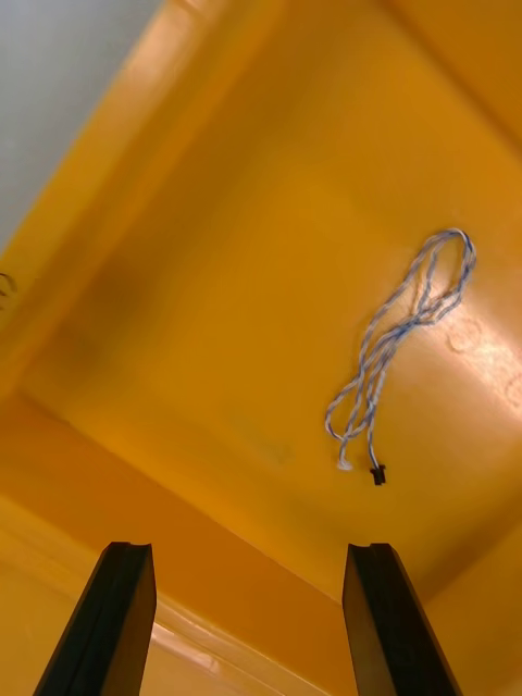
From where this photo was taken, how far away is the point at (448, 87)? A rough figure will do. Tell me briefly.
Along the camera's viewing axis, the point at (448, 87) is 20cm out.
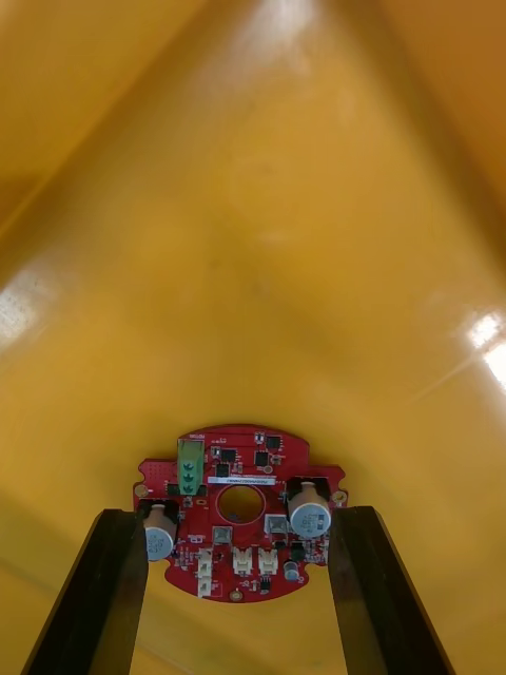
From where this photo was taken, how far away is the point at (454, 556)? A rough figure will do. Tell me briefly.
Along the camera's viewing axis, the point at (454, 556) is 20cm out.
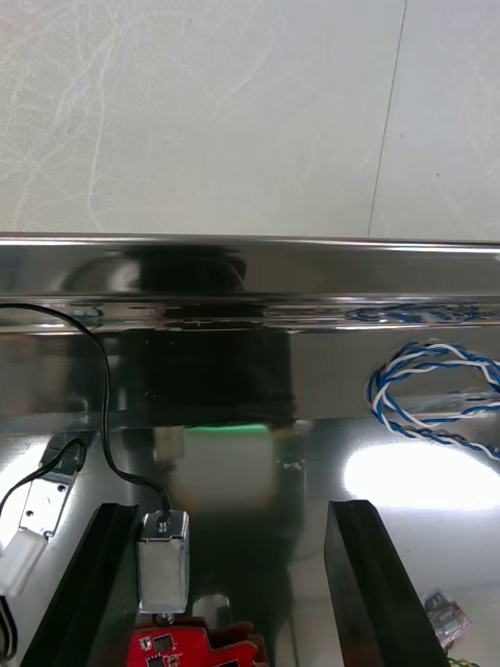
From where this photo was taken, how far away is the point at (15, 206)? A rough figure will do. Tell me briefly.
Along the camera's viewing axis, the point at (15, 206) is 10cm out.
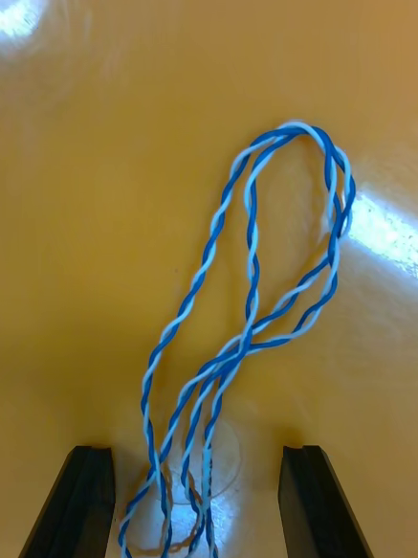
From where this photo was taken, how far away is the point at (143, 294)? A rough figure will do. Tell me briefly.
Along the camera's viewing axis, the point at (143, 294) is 9cm out.
